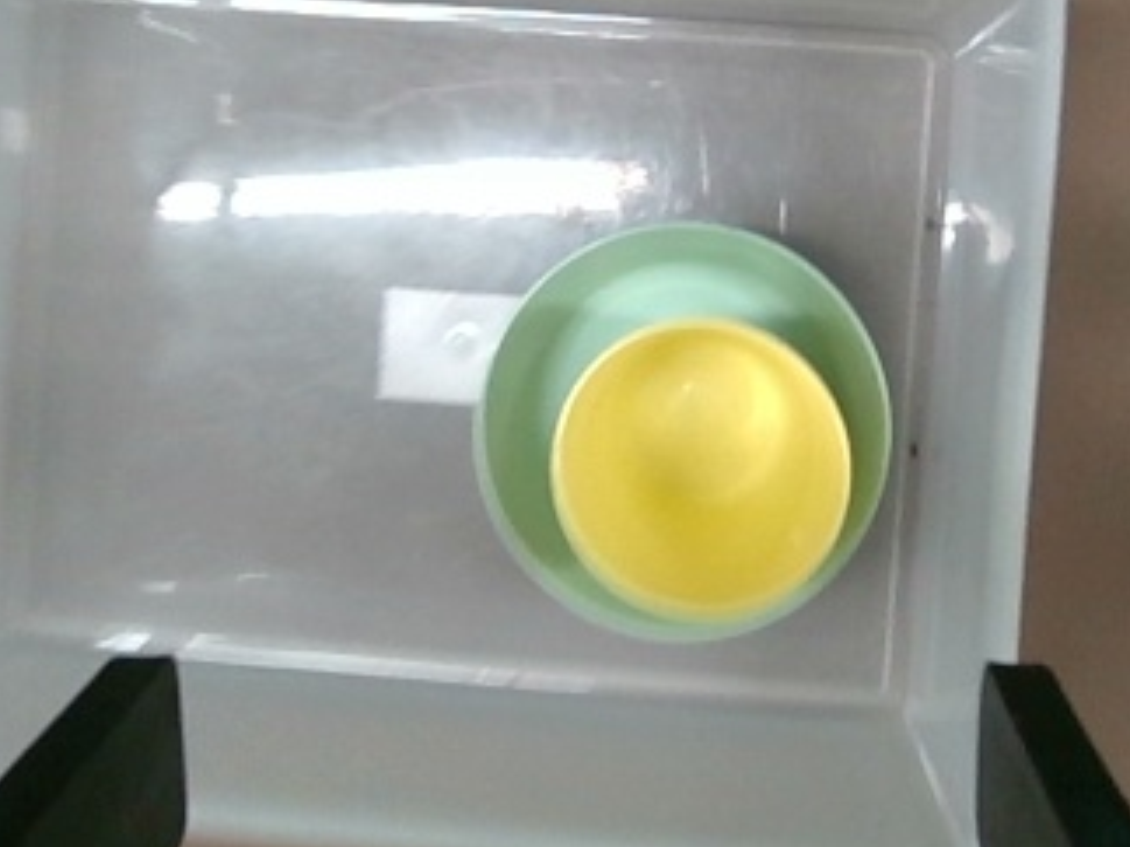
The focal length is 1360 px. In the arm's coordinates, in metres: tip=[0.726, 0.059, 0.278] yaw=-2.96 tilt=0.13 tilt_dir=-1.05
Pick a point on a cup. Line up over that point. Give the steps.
Cup: at (701, 463)
Going straight down, the gripper lands at: (662, 488)
Offset right in the picture: about 0.010 m
Offset up in the picture: about 0.006 m
Picture right, in the arm's axes = (cos(yaw), sin(yaw)) = (cos(-2.96), sin(-2.96)) = (-0.984, -0.181)
Picture up, in the arm's axes = (-sin(yaw), cos(yaw)) = (0.181, -0.984)
Move = offset right * picture right + offset up * picture up = 0.010 * (-0.984, -0.181) + 0.006 * (0.181, -0.984) = (-0.009, -0.008) m
Target = tip + move = (0.726, 0.059) + (-0.009, -0.008) = (0.717, 0.051) m
Distance to move = sqrt((-0.009)^2 + (-0.008)^2) = 0.012 m
Lined up to begin with (within 0.02 m)? 0.012 < 0.02, so yes
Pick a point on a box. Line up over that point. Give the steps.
Box: at (61, 323)
Going straight down, the gripper lands at: (662, 488)
Offset right in the picture: about -0.198 m
Offset up in the picture: about 0.046 m
Picture right, in the arm's axes = (cos(yaw), sin(yaw)) = (cos(-2.96), sin(-2.96)) = (-0.984, -0.181)
Picture up, in the arm's axes = (-sin(yaw), cos(yaw)) = (0.181, -0.984)
Move = offset right * picture right + offset up * picture up = -0.198 * (-0.984, -0.181) + 0.046 * (0.181, -0.984) = (0.203, -0.009) m
Target = tip + move = (0.726, 0.059) + (0.203, -0.009) = (0.929, 0.050) m
Distance to move = sqrt(0.203^2 + (-0.009)^2) = 0.203 m
Lined up to begin with (within 0.02 m)? 0.203 >= 0.02, so no
